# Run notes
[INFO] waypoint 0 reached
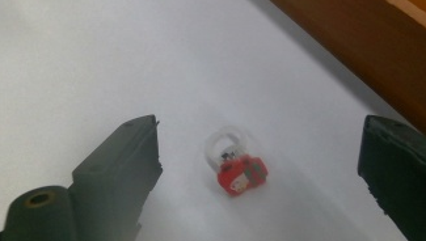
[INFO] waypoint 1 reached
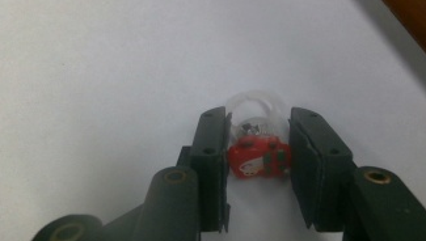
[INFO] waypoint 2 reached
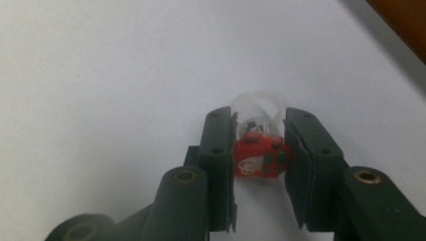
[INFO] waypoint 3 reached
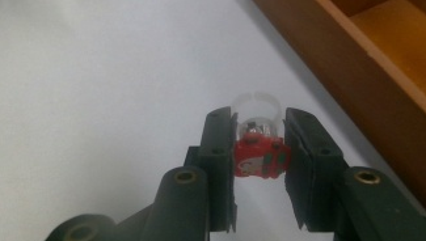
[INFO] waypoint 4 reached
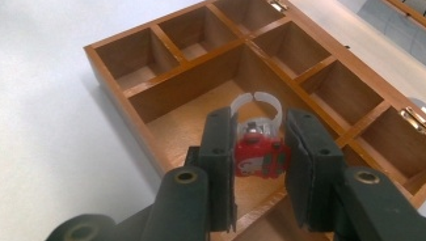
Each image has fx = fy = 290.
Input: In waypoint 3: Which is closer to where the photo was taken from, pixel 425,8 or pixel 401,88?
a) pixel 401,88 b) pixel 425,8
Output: a
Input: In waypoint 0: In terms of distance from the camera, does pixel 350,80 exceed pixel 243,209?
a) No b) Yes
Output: b
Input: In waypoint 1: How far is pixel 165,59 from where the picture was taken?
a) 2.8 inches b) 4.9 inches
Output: b
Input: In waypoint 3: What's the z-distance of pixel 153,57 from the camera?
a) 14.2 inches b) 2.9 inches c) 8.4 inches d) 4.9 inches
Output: c
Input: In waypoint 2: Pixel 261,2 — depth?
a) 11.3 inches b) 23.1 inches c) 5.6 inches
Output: c
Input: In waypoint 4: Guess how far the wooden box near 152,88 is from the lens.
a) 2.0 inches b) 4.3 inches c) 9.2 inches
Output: c
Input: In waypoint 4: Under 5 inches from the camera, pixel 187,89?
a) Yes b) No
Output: b
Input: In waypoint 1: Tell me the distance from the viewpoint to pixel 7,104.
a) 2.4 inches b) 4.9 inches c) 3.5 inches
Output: b
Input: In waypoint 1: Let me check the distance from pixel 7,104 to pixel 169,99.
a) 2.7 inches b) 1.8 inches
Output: a
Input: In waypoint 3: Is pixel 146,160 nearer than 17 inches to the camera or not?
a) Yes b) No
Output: a
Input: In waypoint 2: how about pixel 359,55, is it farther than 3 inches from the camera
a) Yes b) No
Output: a
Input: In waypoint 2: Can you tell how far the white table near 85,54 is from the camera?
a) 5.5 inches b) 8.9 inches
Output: a
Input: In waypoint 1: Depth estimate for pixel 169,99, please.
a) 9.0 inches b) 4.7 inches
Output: b
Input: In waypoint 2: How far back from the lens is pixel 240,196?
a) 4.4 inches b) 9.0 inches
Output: a
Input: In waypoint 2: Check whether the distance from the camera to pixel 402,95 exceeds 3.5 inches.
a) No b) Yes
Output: b
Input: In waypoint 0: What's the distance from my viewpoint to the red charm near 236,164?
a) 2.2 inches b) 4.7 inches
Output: b
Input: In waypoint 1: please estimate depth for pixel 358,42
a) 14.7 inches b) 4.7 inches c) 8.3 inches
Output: b
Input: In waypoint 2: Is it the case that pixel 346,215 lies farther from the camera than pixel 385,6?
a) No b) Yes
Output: a
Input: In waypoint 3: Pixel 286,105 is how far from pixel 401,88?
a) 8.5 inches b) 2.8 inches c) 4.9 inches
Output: b
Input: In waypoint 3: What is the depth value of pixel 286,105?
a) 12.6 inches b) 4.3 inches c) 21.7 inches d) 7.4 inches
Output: d
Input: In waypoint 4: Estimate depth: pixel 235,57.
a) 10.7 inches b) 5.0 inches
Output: a
